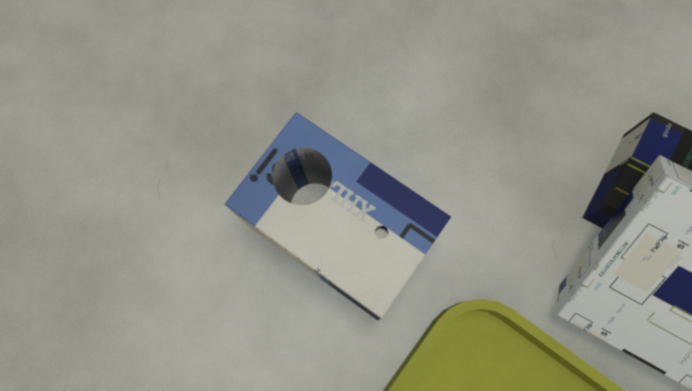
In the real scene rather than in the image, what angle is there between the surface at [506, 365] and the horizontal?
0°
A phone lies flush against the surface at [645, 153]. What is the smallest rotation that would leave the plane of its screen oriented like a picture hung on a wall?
90°
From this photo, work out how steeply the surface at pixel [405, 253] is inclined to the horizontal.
0°
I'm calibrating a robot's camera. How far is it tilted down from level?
77°
